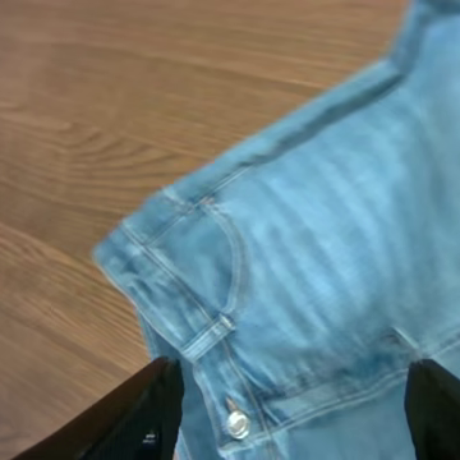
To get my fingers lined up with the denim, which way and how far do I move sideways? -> right by 3.1 cm
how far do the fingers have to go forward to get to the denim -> 20.7 cm
